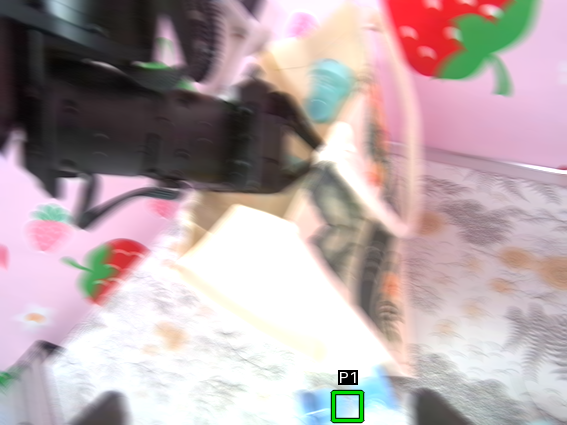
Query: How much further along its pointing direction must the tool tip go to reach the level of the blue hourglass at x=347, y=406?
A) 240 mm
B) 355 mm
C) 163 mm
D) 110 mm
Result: C
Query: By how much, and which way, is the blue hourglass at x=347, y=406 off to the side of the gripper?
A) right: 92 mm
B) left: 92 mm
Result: A
